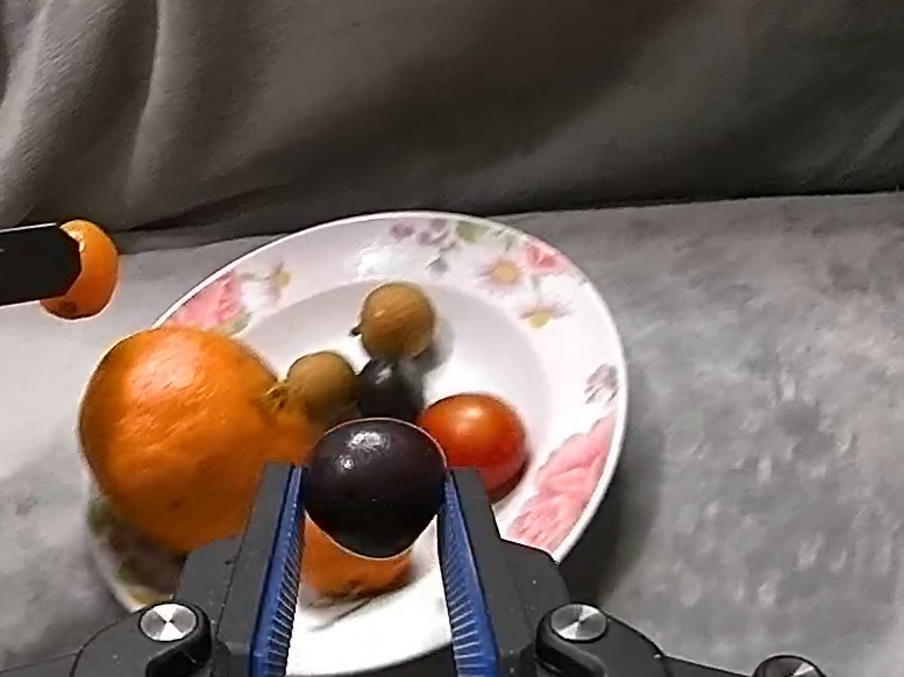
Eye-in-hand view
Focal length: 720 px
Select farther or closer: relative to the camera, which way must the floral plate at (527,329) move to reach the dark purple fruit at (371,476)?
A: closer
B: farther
A
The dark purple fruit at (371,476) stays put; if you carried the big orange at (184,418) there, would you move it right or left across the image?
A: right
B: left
A
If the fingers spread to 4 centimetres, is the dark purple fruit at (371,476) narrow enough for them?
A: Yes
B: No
A
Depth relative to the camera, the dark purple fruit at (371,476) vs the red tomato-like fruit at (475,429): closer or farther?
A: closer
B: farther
A
